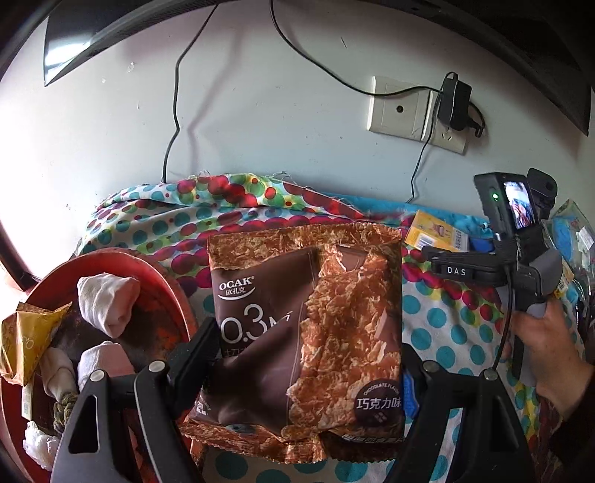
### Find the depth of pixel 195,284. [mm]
About 232 millimeters from the camera.

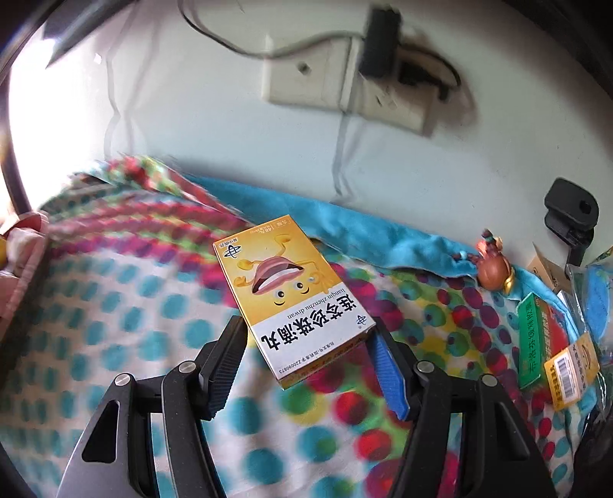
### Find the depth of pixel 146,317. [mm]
About 154 millimeters from the camera.

